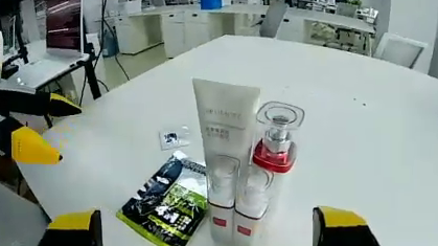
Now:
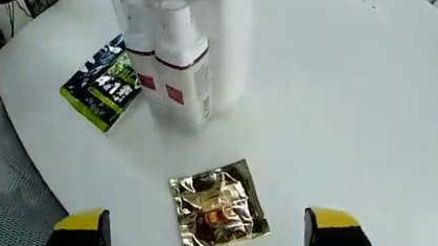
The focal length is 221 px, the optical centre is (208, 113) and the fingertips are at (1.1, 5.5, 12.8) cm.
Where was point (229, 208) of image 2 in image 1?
out of view
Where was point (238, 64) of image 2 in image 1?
[282, 203]
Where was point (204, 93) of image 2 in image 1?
[262, 226]
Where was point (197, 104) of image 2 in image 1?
[258, 234]
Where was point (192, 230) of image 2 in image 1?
out of view
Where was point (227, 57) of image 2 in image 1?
[278, 204]
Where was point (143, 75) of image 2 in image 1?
[218, 218]
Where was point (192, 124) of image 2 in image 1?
[250, 245]
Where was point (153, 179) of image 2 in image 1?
out of view
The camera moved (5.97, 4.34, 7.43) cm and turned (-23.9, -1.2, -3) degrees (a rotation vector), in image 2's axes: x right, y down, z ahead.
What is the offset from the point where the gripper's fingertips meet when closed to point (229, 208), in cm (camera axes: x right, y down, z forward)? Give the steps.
Match in image 1: out of view, so can't triangulate
Depth: about 15.4 cm
Right of the camera: about 1.5 cm
Down from the camera: about 7.2 cm
Offset = (right, down, depth) - fingertips = (1.5, 7.2, 15.4) - (1.1, 5.5, 12.8) = (0.4, 1.7, 2.6) cm
Is that point where the fingertips would close? no
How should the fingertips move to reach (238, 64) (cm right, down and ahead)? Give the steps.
Match in image 1: (282, 203)
Lens distortion: too large to triangulate
Depth: about 16.0 cm
Right of the camera = (x - centre x) * depth / focal length = (238 - 208) * 16.0 / 221 = 2.2 cm
Down from the camera = (y - centre y) * depth / focal length = (64 - 113) * 16.0 / 221 = -3.5 cm
Offset = (right, down, depth) - fingertips = (2.2, -3.5, 16.0) - (1.1, 5.5, 12.8) = (1.1, -9.0, 3.2) cm
Is that point where the fingertips would close? no
